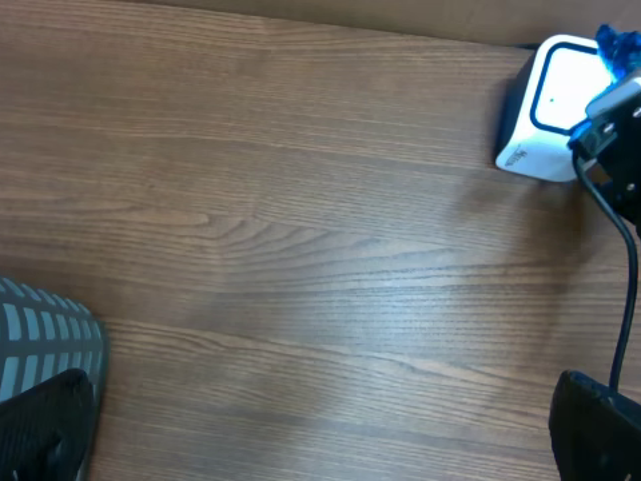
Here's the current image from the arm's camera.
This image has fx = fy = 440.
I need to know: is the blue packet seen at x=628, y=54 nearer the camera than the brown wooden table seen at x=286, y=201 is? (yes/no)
Yes
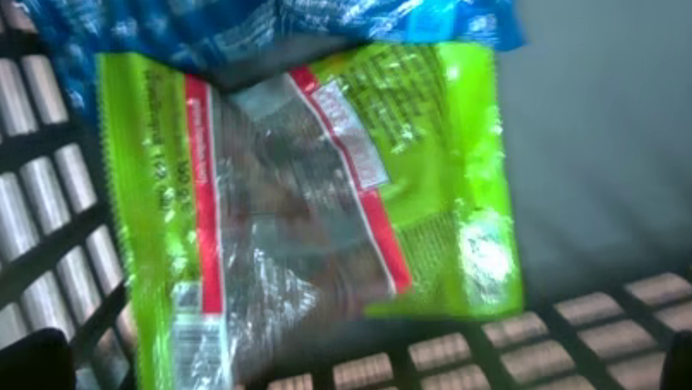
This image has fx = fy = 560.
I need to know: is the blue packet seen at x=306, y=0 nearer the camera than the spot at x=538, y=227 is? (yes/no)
Yes
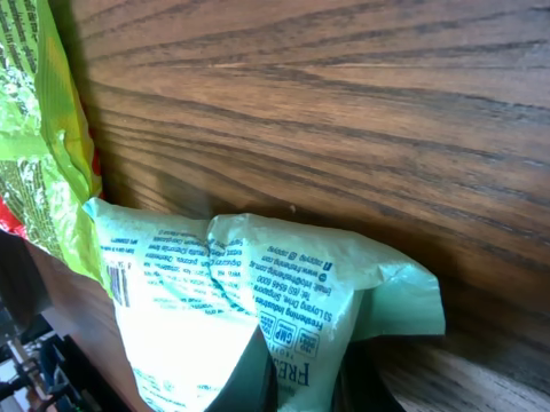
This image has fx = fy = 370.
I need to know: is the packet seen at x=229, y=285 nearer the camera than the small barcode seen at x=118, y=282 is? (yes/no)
Yes
